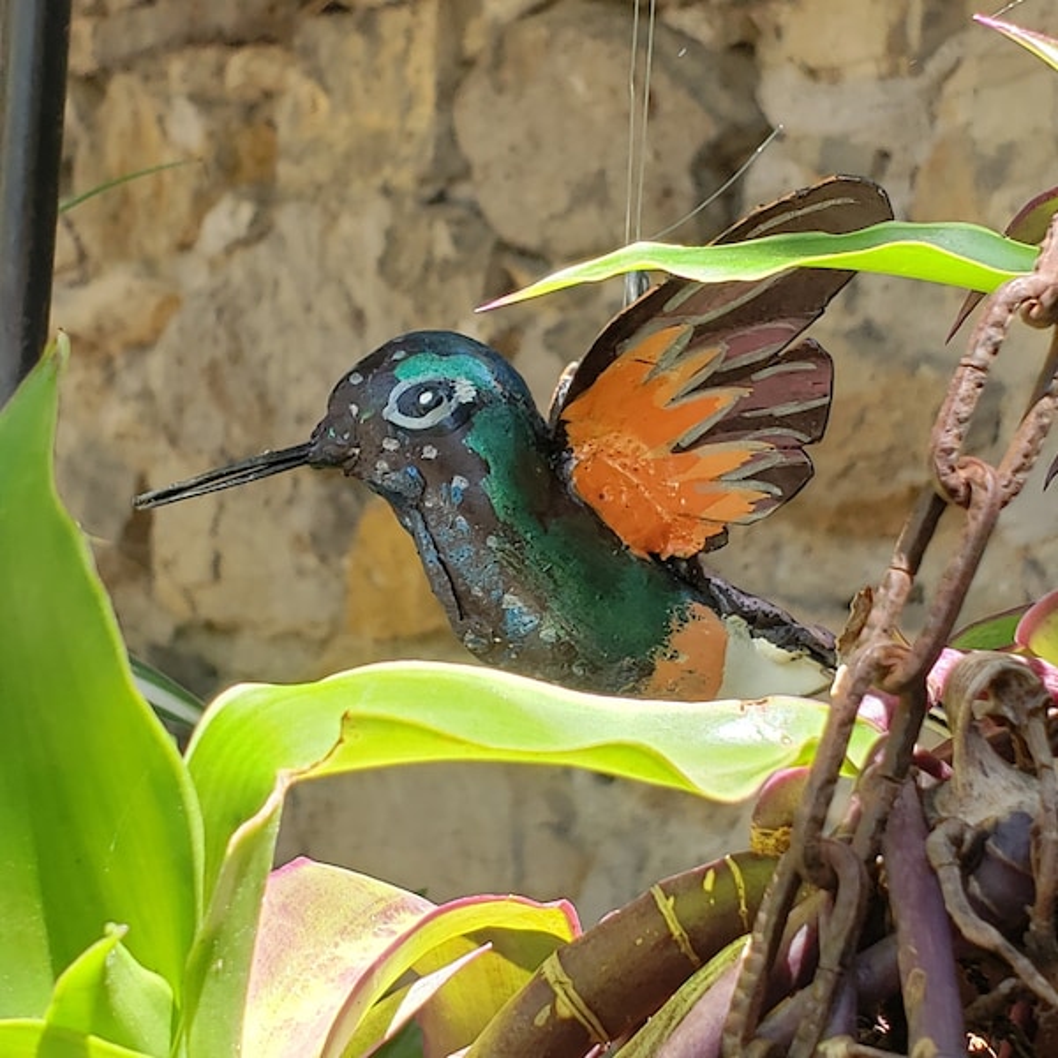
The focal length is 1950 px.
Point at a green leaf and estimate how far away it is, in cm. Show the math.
Position in the image: (480, 730)
Endpoints: (194, 736), (871, 730)
Apparent size = sqrt((871 - 194)^2 + (736 - 730)^2) = 677 px
Real size ≈ 13.5 cm
Depth = focal length * real size / apparent size = 1950 * 13.5 / 677 = 38.9 cm
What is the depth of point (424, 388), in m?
0.587
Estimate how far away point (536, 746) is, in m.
0.380
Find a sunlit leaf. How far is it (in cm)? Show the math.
Position in the image: (785, 253)
Endpoints: (484, 305), (1034, 247)
Apparent size = sqrt((1034 - 484)^2 + (305 - 247)^2) = 553 px
Real size ≈ 11.6 cm
Depth = focal length * real size / apparent size = 1950 * 11.6 / 553 = 40.9 cm
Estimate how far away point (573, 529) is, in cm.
59.0
